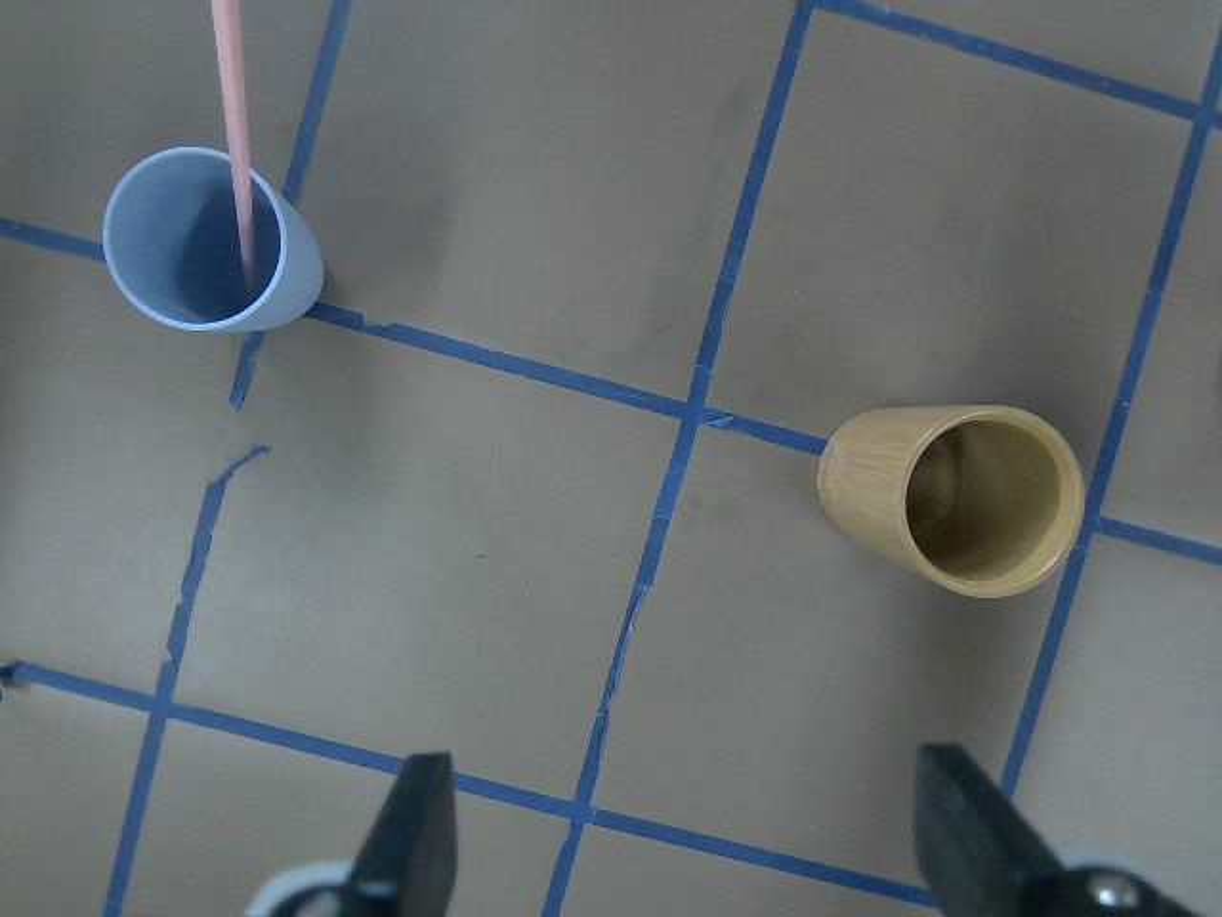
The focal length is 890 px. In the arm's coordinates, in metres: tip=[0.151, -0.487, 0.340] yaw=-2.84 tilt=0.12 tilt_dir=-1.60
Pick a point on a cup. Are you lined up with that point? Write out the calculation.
Cup: at (965, 491)
Spot straight below the gripper: (615, 562)
Offset right in the picture ~ 0.190 m
Offset up in the picture ~ 0.036 m
Picture right, in the arm's axes = (cos(yaw), sin(yaw)) = (cos(-2.84), sin(-2.84)) = (-0.955, -0.297)
Picture up, in the arm's axes = (-sin(yaw), cos(yaw)) = (0.297, -0.955)
Move = offset right * picture right + offset up * picture up = 0.190 * (-0.955, -0.297) + 0.036 * (0.297, -0.955) = (-0.171, -0.091) m
New position = tip + move = (0.151, -0.487) + (-0.171, -0.091) = (-0.020, -0.578) m
Length of the move = sqrt((-0.171)**2 + (-0.091)**2) = 0.194 m
Lined up (within 0.02 m)? 0.194 >= 0.02, so no
